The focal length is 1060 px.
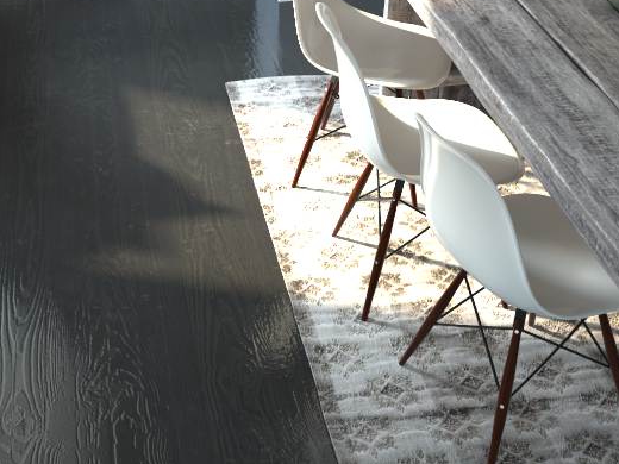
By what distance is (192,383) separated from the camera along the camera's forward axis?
2622 millimetres

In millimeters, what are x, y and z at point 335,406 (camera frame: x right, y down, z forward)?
(59, 415, 2573)

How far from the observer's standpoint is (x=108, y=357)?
269 cm

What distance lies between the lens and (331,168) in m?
3.45

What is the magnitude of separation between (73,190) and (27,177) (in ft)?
0.58

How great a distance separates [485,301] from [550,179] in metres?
0.94

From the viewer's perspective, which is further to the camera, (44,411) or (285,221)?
(285,221)

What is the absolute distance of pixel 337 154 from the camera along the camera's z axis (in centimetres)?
352

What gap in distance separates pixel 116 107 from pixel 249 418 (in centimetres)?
161

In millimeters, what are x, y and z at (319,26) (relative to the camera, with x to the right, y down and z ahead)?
(32, -647, 3298)

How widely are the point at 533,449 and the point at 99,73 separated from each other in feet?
7.46

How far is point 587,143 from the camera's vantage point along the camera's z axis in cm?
208

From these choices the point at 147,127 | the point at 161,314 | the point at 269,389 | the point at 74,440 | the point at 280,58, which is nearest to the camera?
the point at 74,440

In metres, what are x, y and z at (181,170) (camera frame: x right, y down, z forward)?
(-0.42, -0.20, 3.42)

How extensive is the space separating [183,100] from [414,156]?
4.32 ft

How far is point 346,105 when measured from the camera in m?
2.63

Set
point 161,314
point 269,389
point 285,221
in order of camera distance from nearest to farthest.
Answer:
point 269,389, point 161,314, point 285,221

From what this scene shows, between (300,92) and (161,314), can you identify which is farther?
(300,92)

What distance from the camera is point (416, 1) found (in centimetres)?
272

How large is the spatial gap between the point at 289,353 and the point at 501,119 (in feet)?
2.83

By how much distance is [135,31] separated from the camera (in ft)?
14.1

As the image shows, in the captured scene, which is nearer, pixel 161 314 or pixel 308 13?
pixel 161 314

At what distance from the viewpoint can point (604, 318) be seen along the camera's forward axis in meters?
2.41
